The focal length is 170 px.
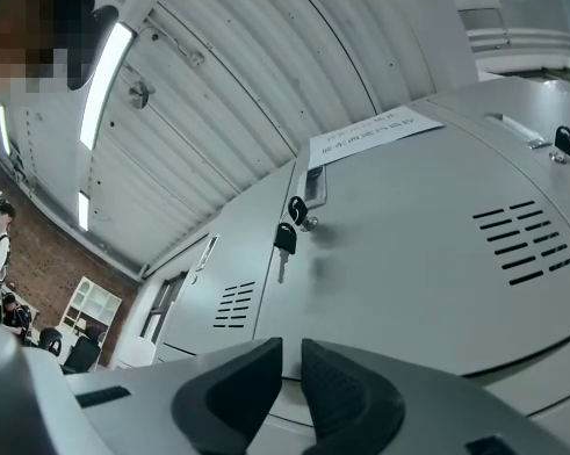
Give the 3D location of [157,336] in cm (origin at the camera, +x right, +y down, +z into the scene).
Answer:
(-199.2, 159.4, 203.5)

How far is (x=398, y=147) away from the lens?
0.199 meters

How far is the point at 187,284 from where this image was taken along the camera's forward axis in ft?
1.168

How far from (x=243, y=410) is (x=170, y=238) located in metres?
3.297

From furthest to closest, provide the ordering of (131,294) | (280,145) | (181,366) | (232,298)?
(131,294) > (280,145) > (232,298) > (181,366)

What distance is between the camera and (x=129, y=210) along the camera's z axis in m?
2.300

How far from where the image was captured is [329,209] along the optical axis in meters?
0.188

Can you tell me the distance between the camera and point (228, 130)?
143.5cm

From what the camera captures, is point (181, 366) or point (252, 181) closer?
point (181, 366)

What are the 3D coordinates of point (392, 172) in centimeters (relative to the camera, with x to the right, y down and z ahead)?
(11.7, -6.4, 17.3)

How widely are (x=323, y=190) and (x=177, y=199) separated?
2.340m

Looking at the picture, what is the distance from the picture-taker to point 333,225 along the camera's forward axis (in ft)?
0.546

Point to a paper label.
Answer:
(369, 134)

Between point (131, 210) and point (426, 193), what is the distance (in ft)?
10.997

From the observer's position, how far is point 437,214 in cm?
11.2

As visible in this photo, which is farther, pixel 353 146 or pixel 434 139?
pixel 353 146

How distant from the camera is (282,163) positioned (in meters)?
1.611

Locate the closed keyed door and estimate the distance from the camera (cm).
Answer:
(440, 267), 8.7 cm

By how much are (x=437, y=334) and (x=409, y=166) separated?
16.9cm
